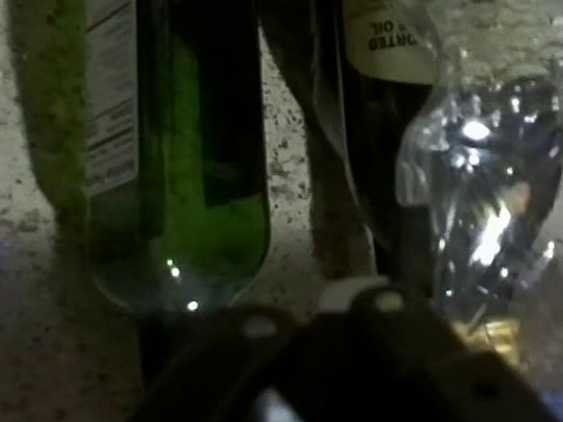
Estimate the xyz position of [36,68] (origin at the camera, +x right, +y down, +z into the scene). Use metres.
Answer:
(-0.105, -0.063, 0.377)

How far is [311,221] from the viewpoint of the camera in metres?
0.428

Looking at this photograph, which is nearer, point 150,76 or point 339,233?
point 150,76

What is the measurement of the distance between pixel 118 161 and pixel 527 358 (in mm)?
206

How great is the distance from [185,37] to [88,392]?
15.2cm

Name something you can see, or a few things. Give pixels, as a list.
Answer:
- bottle [542,27]

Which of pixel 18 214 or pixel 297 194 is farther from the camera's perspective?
pixel 297 194

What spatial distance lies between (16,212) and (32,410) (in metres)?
0.080

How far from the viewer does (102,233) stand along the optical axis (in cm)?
33.6

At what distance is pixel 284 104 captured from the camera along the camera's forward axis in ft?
1.418

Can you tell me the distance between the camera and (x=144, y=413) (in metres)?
0.104

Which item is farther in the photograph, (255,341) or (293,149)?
(293,149)

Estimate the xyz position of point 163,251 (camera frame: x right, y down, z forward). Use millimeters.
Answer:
(-42, 15, 316)

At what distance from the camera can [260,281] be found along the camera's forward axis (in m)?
0.408

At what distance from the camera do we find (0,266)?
355 mm

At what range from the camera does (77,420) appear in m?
0.357

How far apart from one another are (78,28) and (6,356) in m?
0.146

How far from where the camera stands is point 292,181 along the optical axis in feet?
1.399
